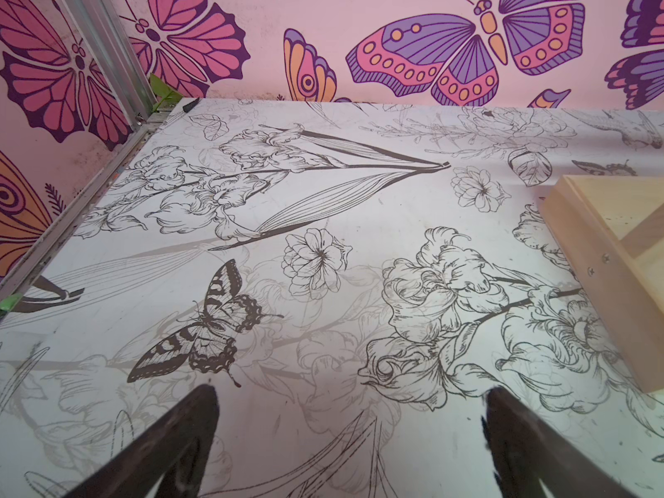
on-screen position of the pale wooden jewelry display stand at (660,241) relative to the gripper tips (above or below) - Above.
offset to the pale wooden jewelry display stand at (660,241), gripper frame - Right by 194 mm / up by 10 mm / forward by 95 mm.
